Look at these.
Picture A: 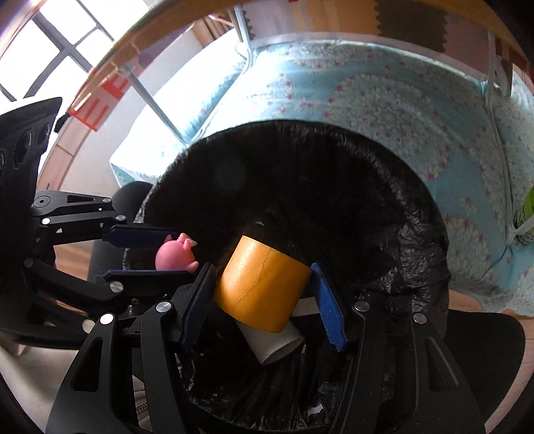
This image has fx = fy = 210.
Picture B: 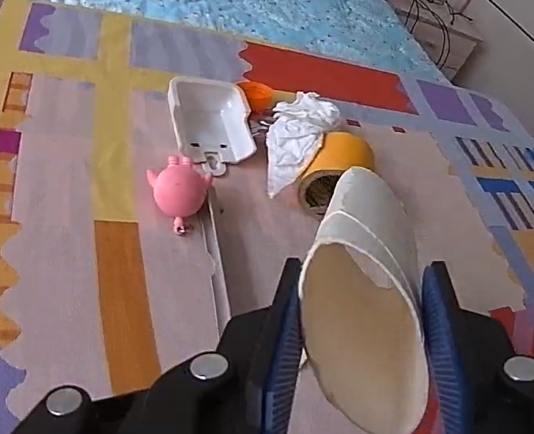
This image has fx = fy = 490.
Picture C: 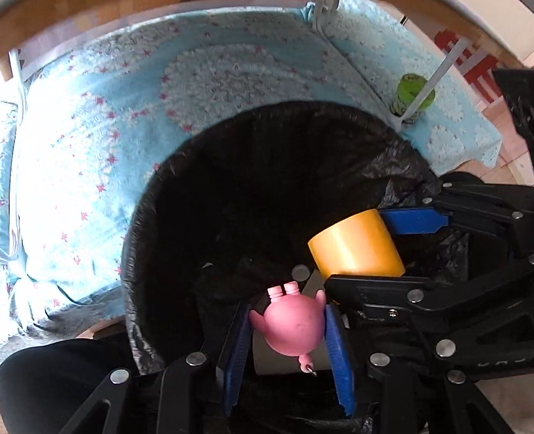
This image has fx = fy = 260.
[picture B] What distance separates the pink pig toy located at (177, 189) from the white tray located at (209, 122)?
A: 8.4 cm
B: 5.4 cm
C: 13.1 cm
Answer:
A: 8.4 cm
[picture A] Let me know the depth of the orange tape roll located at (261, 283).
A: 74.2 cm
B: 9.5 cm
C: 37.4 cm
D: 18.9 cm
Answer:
B: 9.5 cm
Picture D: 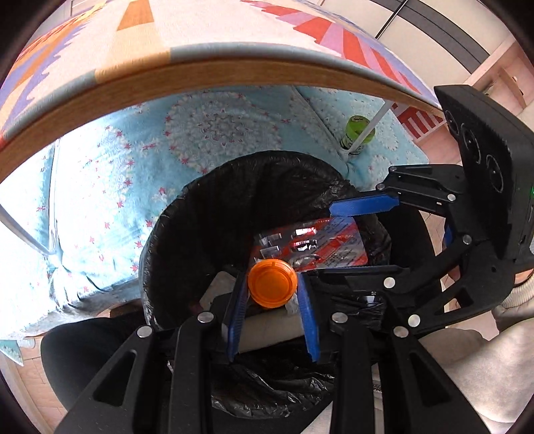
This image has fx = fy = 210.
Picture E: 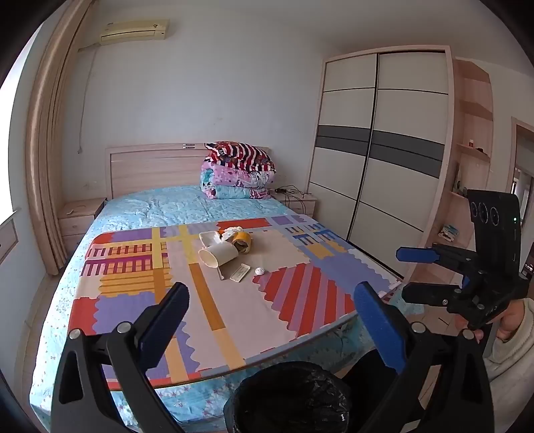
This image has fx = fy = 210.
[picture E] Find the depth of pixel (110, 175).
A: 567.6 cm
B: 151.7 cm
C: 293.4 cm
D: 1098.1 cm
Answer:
B: 151.7 cm
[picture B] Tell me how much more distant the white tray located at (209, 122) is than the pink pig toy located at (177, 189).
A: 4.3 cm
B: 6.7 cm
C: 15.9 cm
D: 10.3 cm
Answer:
B: 6.7 cm
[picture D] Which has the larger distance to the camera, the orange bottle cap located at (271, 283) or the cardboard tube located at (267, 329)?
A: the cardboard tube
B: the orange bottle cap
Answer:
A: the cardboard tube
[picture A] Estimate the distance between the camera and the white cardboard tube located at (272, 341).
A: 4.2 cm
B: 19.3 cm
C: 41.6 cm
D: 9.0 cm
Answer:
B: 19.3 cm
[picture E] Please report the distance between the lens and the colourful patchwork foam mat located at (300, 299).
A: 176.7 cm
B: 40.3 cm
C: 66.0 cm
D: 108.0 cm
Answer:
B: 40.3 cm
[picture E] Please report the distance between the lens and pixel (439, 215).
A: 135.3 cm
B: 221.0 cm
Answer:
A: 135.3 cm
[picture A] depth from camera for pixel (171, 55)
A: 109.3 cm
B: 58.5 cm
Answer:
A: 109.3 cm
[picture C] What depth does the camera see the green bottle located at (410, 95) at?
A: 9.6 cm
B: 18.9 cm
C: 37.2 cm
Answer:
C: 37.2 cm
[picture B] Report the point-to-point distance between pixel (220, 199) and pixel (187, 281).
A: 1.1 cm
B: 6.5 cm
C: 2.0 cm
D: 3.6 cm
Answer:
B: 6.5 cm
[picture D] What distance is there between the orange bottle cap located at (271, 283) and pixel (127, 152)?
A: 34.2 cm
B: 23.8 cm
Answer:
A: 34.2 cm
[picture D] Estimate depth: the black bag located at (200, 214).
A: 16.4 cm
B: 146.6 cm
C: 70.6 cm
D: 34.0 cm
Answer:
A: 16.4 cm
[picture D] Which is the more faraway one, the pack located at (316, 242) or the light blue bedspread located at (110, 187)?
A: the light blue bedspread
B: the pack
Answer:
A: the light blue bedspread
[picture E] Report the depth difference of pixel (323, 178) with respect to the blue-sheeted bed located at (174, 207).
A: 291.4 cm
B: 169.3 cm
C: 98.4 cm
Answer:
C: 98.4 cm
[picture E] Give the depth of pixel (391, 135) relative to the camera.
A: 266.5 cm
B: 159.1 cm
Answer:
B: 159.1 cm
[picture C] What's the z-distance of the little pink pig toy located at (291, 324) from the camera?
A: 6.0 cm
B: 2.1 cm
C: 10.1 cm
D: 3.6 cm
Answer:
C: 10.1 cm
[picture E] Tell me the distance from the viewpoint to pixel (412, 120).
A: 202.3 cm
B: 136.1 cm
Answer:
B: 136.1 cm
